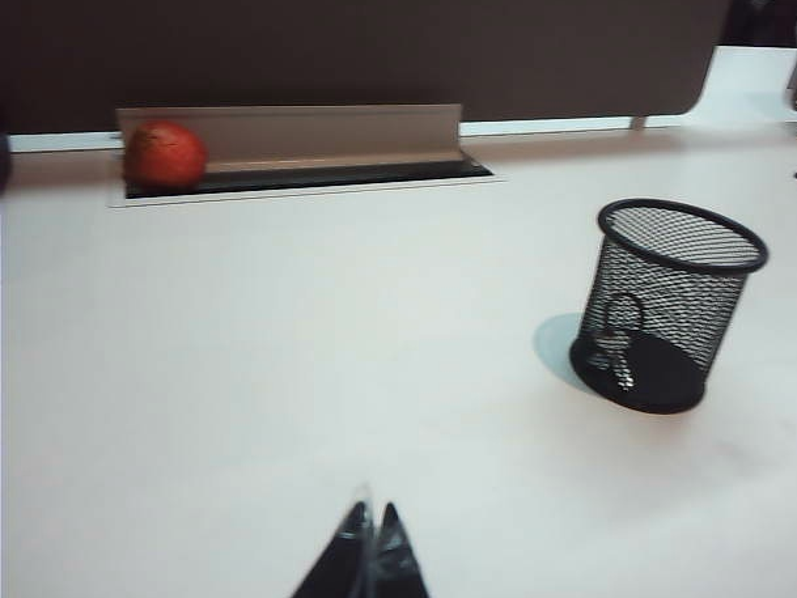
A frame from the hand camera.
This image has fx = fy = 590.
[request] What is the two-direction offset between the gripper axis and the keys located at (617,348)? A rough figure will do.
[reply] Move 12cm to the right and 12cm down.
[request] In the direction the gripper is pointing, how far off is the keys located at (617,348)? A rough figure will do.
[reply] Estimated 22cm.
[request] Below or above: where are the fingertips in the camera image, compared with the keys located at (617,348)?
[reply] In the camera image, the fingertips are below the keys located at (617,348).
